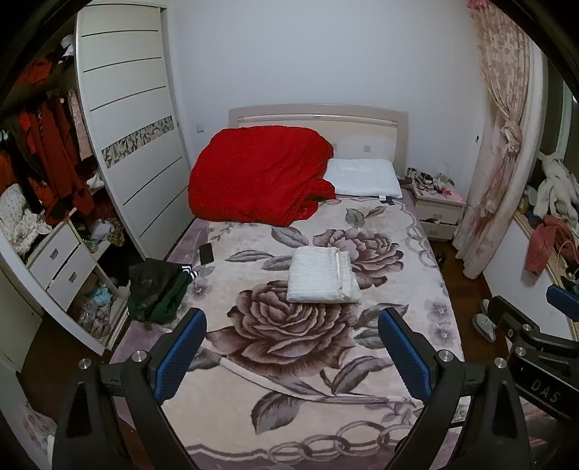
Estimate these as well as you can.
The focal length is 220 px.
Q1. Locate a folded white garment with one point.
A1. x=323, y=275

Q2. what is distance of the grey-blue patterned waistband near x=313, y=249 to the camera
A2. not found

Q3. Find the nightstand. Give the pixel, then the depth in cm.
A3. x=438, y=213, 147.4 centimetres

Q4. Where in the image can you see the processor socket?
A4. no processor socket in view

Q5. Can you see a floral bedspread? Return a boolean.
A5. true

